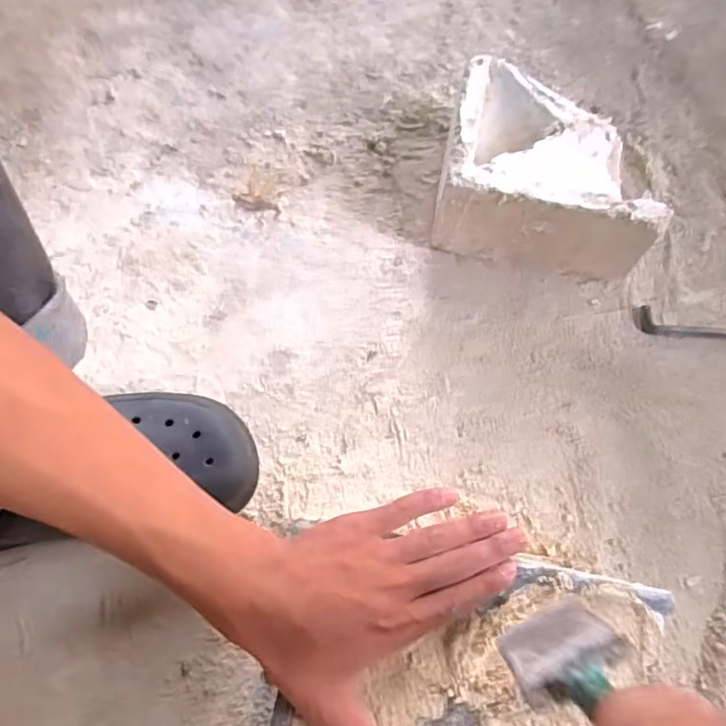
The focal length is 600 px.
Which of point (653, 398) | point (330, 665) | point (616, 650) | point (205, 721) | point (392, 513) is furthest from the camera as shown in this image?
point (653, 398)

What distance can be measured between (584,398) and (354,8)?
0.55 m

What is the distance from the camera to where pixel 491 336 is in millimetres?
582

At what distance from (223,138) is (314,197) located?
127 millimetres

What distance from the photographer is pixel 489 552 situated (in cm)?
37.8

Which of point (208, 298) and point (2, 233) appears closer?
point (2, 233)

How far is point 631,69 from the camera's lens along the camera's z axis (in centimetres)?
71.7

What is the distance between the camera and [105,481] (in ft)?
0.90

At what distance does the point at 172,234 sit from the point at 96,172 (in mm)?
114

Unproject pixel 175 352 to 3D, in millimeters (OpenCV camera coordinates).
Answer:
(-174, -9, 559)

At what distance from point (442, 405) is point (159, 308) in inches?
11.08

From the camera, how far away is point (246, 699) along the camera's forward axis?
0.47 meters

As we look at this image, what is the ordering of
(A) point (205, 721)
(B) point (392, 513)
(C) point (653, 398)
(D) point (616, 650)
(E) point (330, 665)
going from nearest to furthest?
(D) point (616, 650) < (E) point (330, 665) < (B) point (392, 513) < (A) point (205, 721) < (C) point (653, 398)

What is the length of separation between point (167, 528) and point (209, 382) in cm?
27.0

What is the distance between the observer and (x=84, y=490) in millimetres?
268

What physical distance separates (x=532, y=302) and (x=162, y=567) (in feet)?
1.42

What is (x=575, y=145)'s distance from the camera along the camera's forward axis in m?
0.57

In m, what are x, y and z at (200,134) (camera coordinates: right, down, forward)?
(-0.179, -0.251, 0.663)

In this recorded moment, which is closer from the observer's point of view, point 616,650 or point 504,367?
point 616,650

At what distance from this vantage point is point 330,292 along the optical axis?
589 millimetres

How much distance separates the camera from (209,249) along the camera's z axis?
0.60 m

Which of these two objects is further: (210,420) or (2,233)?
(210,420)

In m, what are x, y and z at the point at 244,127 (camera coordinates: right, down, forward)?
(-0.131, -0.260, 0.667)
